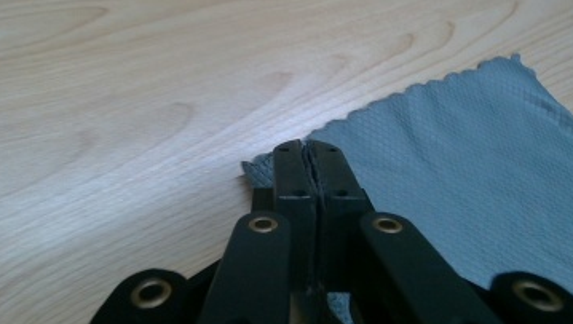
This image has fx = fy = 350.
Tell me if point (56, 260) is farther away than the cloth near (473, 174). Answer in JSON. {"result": false}
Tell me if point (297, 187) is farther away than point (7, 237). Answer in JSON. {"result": false}
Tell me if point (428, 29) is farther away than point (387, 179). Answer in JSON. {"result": true}
